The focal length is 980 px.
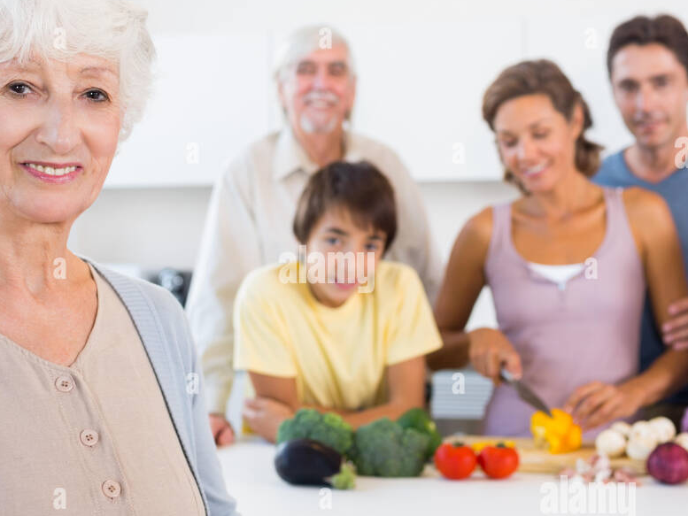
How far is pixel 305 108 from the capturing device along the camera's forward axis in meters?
2.07

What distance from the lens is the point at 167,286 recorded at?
3.36m

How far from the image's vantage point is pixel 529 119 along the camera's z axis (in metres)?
1.82

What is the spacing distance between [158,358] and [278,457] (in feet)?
1.73

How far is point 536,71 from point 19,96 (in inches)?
47.6

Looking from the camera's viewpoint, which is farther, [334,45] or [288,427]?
[334,45]

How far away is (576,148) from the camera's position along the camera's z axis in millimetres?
1947

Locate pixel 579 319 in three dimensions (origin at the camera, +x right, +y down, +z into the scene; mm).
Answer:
(440, 115, 1831)

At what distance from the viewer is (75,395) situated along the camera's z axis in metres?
0.84

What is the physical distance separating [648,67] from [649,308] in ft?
1.56

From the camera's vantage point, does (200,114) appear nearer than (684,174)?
No

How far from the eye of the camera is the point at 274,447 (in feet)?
5.67

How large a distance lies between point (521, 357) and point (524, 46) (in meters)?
1.53

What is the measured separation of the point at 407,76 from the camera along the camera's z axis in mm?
3165

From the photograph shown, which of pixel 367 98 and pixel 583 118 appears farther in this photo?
pixel 367 98

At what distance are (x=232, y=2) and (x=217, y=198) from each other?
1.65m

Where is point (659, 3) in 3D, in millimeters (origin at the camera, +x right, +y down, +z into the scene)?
(1068, -862, 3385)

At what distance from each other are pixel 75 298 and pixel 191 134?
2409 millimetres

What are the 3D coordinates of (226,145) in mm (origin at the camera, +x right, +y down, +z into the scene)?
(-390, -371, 3255)

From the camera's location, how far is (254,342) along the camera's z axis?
173cm

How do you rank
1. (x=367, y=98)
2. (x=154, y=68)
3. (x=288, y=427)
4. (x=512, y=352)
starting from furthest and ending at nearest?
1. (x=367, y=98)
2. (x=512, y=352)
3. (x=288, y=427)
4. (x=154, y=68)

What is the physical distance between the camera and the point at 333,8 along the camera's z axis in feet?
11.7

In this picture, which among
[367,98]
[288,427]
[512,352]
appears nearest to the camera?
[288,427]
